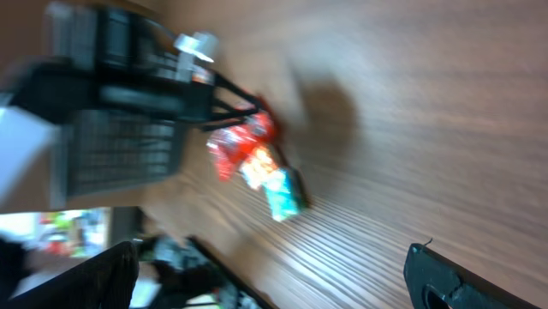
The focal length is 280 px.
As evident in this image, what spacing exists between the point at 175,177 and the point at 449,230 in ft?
2.244

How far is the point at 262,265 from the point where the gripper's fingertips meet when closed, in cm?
45.2

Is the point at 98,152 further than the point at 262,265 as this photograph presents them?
Yes

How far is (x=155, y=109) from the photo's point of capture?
1.141 feet

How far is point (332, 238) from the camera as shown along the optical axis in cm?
40.0

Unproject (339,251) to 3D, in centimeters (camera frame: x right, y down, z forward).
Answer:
(9.6, 13.8, 39.2)

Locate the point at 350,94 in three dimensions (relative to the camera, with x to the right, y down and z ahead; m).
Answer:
(0.108, -0.081, 0.379)

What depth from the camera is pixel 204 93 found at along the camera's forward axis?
0.328 metres

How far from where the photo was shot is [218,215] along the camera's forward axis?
0.623 metres

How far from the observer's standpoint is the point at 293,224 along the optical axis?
1.496 ft

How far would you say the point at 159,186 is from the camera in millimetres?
882

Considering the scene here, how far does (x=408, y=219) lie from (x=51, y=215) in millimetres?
2442

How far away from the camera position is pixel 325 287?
1.338 feet

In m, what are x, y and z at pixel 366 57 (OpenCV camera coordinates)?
(0.124, -0.127, 0.362)

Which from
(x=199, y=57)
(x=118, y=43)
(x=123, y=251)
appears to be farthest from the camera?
(x=199, y=57)

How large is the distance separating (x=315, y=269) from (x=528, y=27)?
37.4cm

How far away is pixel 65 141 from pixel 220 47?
0.375m

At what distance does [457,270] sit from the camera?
0.235ft

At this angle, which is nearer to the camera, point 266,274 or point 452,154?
point 452,154

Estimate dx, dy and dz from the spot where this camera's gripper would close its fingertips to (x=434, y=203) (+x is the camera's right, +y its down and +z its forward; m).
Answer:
(0.179, 0.019, 0.207)

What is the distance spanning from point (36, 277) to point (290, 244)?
13.76 inches

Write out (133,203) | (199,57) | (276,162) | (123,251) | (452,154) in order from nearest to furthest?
(123,251) < (452,154) < (199,57) < (276,162) < (133,203)

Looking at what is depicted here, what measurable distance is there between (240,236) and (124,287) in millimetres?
495

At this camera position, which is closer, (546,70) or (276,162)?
(546,70)

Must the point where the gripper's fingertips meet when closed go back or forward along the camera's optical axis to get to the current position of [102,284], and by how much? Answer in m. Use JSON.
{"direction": "back", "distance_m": 0.019}

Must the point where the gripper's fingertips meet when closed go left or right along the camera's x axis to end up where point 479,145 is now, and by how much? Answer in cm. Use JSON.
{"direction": "right", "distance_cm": 20.6}

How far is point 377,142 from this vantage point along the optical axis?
35.1 centimetres
